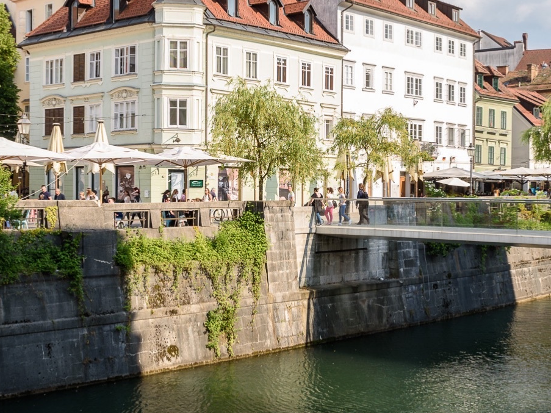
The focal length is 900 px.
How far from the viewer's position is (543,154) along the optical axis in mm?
48562

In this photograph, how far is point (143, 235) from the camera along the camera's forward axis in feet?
83.5

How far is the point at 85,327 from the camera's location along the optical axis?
78.0 ft

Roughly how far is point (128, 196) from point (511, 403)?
48.2 ft

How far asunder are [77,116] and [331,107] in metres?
13.4

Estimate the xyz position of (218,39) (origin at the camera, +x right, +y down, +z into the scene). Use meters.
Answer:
(-2.65, -7.81, 41.73)

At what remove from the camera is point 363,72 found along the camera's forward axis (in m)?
50.5

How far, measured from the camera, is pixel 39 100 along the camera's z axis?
1830 inches

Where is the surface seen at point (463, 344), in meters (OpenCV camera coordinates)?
(6.16, 4.50, 30.18)

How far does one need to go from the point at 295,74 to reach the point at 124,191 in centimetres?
1653

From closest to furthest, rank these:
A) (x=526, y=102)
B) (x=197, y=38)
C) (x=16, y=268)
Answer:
(x=16, y=268), (x=197, y=38), (x=526, y=102)

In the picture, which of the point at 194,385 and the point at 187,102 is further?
the point at 187,102

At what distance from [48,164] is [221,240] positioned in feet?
22.3

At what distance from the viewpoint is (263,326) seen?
2836cm

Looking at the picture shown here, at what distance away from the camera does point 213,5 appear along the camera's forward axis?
42472mm

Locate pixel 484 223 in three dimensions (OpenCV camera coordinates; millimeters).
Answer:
(5871, 465, 25658)

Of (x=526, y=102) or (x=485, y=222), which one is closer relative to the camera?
(x=485, y=222)

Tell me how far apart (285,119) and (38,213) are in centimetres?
1147

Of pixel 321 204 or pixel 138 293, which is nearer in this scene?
pixel 138 293

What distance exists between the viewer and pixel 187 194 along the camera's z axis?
1496 inches

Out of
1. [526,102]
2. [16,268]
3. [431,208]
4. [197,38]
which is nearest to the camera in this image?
[16,268]

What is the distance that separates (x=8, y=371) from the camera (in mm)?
22198

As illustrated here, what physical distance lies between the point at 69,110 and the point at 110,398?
984 inches
